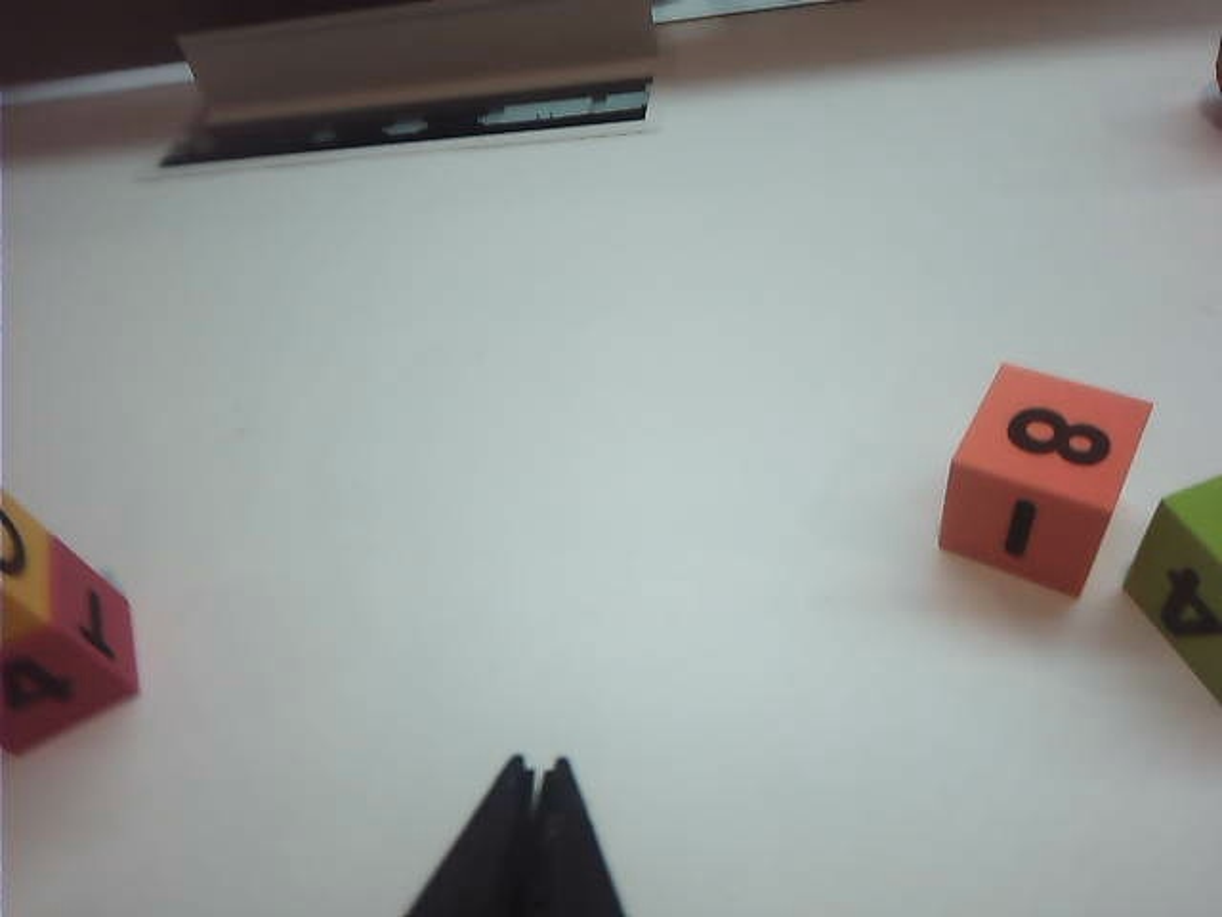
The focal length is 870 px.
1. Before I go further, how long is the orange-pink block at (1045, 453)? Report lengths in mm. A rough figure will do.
about 70 mm
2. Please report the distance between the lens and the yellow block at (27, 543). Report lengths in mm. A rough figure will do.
about 327 mm
